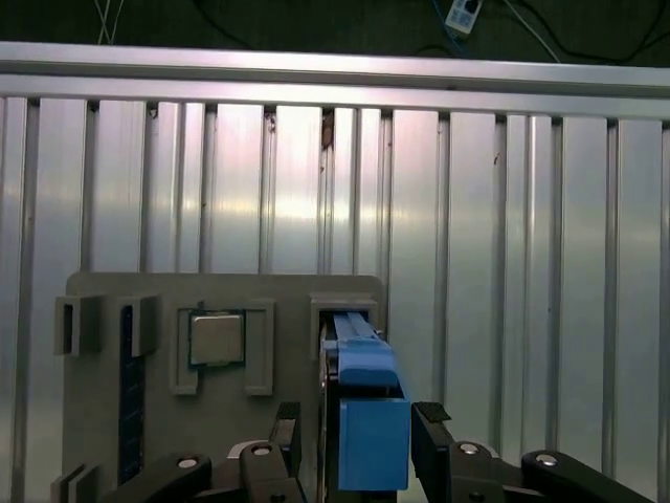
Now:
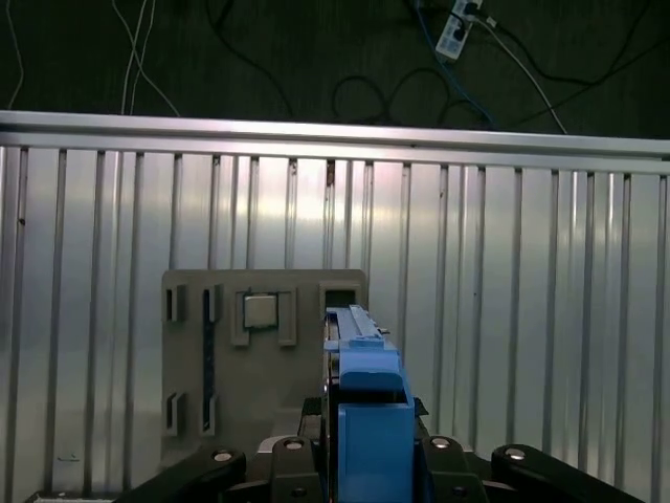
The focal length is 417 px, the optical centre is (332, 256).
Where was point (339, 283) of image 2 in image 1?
[342, 298]
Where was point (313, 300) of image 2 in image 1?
[300, 324]
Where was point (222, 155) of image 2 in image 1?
[161, 102]
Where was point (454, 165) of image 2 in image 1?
[516, 114]
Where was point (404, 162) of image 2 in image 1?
[440, 112]
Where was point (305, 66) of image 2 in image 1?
[297, 44]
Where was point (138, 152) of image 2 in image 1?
[30, 98]
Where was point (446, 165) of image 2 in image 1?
[503, 115]
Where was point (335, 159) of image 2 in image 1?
[335, 107]
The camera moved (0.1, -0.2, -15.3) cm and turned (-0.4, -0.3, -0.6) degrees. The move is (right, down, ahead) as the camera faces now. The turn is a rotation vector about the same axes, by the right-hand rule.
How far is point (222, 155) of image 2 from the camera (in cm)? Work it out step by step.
In image 1: (161, 102)
Lens distortion: small
Corrected for the turn = (161, 102) rotated by (0.4, 0.3, 0.6) degrees = (165, 97)
Shift in y = 97 − 155 = -58 px
Pixels from centre = 97 − 256 = -159 px
Depth = (focal length × move down − pixels from centre × move ahead) / shift = (417 × (-0.2) − (-159) × (-15.3)) / (-58) = (-83.4 − 2432.7) / (-58) = -2516.1 / (-58) = 43.4 cm
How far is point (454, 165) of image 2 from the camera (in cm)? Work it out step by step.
In image 1: (516, 114)
Lens distortion: small
Corrected for the turn = (516, 114) rotated by (0.4, 0.3, 0.6) degrees = (521, 112)
Shift in x = 521 − 454 = 67 px
Pixels from centre = 521 − 332 = 189 px
Depth = (focal length × move right − pixels from centre × move ahead) / shift = (417 × 0.1 − 189 × (-15.3)) / 67 = (41.7 − (-2891.7)) / 67 = 2933.4 / 67 = 43.8 cm
